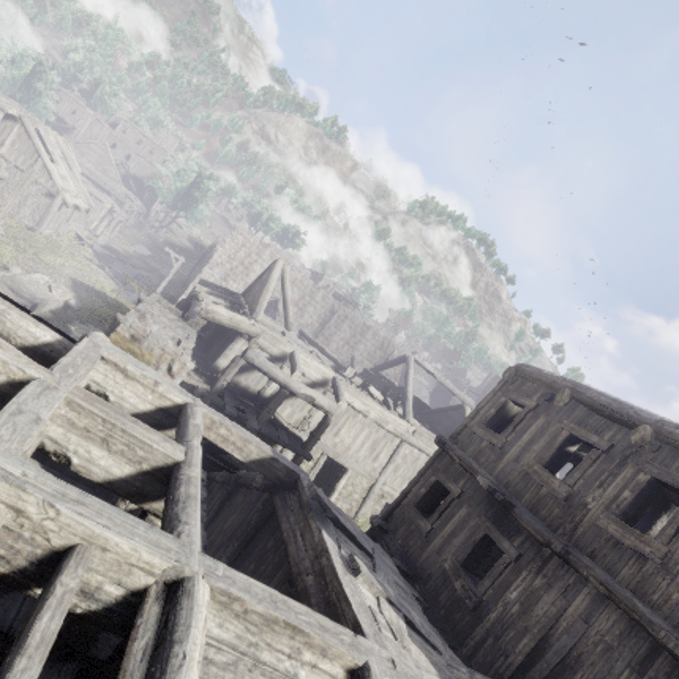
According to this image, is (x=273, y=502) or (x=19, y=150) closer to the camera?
(x=273, y=502)

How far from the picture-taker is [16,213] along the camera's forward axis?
1374 inches

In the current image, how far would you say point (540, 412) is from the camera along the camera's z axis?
11890mm

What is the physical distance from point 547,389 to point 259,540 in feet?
24.6

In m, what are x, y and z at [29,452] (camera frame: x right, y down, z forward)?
(-3.41, 1.24, 5.45)

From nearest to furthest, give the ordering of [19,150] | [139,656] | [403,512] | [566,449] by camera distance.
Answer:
[139,656] < [566,449] < [403,512] < [19,150]

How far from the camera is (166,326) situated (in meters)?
16.3

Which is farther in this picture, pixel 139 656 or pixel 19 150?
pixel 19 150

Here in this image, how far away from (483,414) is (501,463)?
1.86 metres

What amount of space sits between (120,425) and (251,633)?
3001 mm

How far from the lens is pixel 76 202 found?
3698 cm

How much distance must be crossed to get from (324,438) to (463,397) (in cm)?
1045

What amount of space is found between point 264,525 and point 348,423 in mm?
14278

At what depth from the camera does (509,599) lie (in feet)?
30.6

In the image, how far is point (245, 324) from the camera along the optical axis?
1989cm

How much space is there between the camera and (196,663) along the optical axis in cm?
395

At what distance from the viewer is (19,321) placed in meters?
8.00

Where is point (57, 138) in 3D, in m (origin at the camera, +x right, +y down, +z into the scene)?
(-22.03, -15.69, 38.89)

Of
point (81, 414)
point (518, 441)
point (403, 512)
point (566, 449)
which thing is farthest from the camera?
point (403, 512)

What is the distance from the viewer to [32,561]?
13.7 ft

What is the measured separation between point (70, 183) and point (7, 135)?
4.83m

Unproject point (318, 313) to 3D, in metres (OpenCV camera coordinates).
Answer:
(-1.66, -1.95, 38.38)

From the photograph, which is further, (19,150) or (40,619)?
(19,150)
